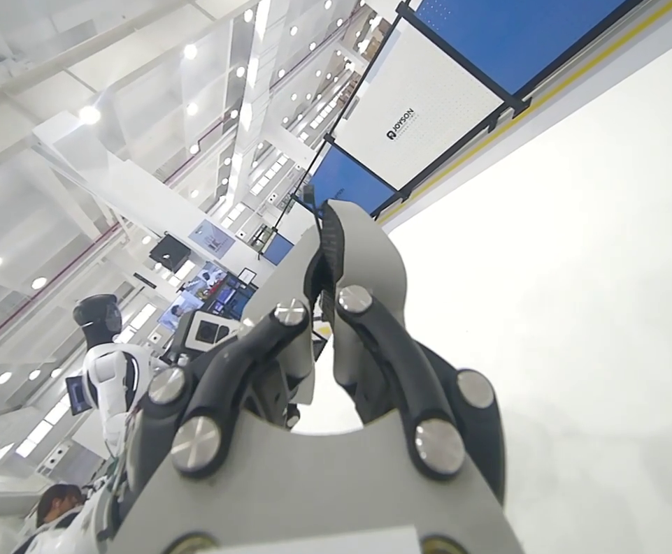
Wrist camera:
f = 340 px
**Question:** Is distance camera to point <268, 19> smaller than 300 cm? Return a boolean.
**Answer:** False

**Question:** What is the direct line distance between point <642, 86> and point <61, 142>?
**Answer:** About 575 cm.

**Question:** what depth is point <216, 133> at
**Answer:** About 635 cm.

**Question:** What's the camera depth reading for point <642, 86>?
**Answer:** About 29 cm.

